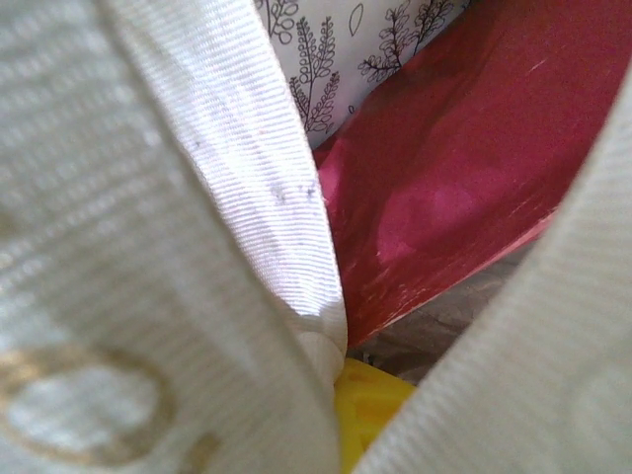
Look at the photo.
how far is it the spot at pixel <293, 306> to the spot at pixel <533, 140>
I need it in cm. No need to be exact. roughly 6cm
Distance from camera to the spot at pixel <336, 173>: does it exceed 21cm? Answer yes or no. no
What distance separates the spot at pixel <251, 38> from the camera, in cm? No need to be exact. roughly 6cm
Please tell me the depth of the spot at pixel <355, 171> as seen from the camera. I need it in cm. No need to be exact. roughly 10cm
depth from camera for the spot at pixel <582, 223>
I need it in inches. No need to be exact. roughly 2in
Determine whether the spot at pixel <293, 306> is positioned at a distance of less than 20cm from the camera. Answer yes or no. yes
